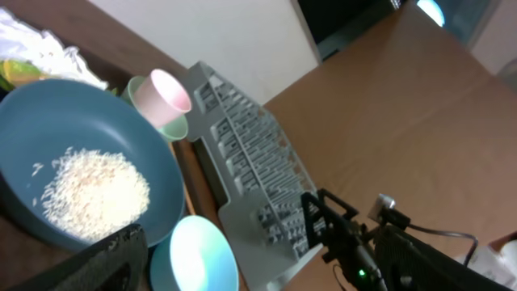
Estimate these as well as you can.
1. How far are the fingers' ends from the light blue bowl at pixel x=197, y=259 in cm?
31.0 centimeters
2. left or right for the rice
left
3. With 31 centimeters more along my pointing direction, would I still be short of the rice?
no
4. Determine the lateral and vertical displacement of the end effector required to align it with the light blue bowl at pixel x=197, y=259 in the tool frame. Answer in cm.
left by 8.7 centimeters, down by 23.0 centimeters
